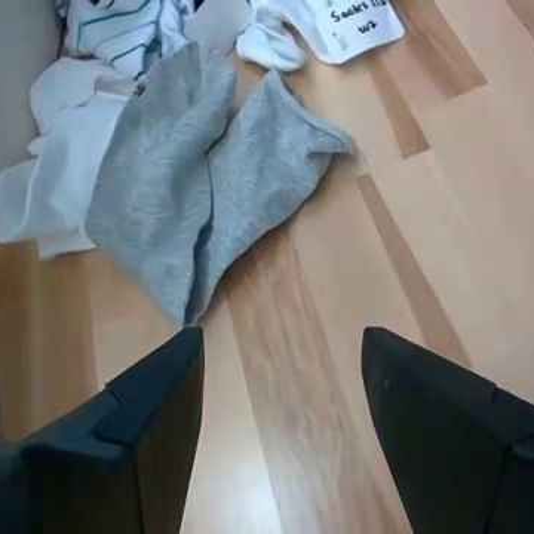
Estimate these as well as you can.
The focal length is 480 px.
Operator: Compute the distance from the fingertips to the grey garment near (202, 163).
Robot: 20.8 cm
